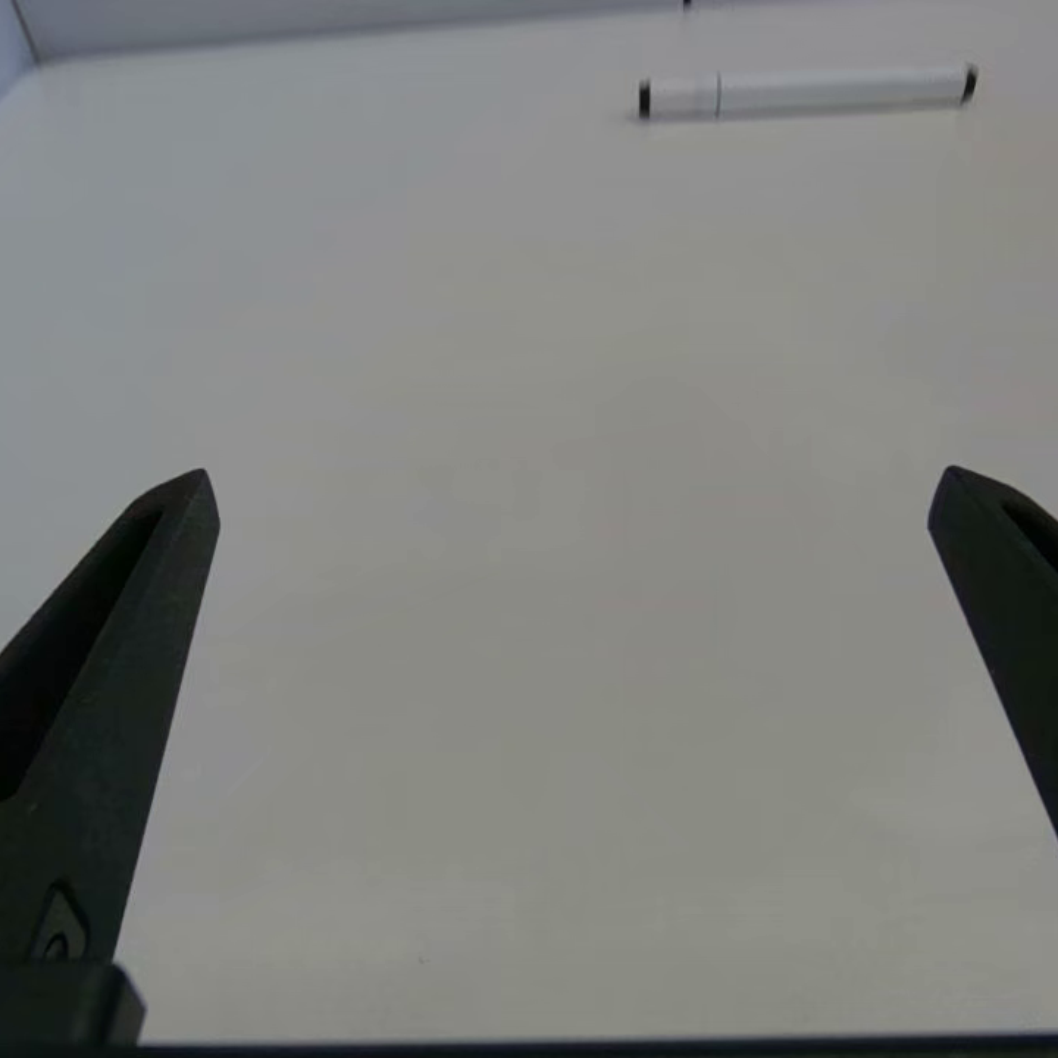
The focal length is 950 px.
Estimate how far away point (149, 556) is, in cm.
9.9
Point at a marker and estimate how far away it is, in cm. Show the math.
Position in the image: (807, 94)
Opposite edges: (636, 100), (974, 88)
Apparent span = sqrt((974 - 636)**2 + (100 - 88)**2) = 338 px
Physical span ~ 15.4 cm
Distance from the camera = focal length * physical span / apparent span = 950 * 15.4 / 338 = 43.3 cm
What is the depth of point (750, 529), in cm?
24.4
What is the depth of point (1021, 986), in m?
0.160
